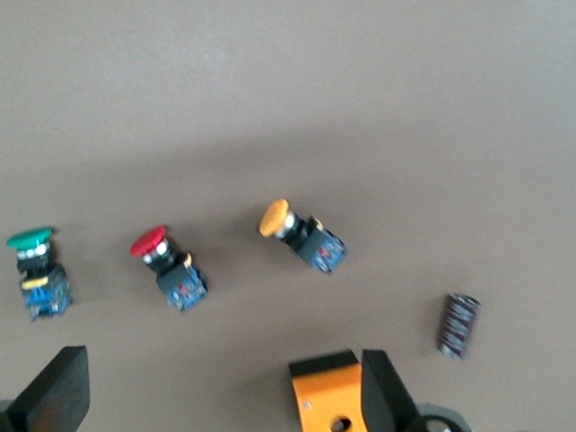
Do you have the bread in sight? nope
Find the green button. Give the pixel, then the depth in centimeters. column 36, row 268, 41.0 centimetres
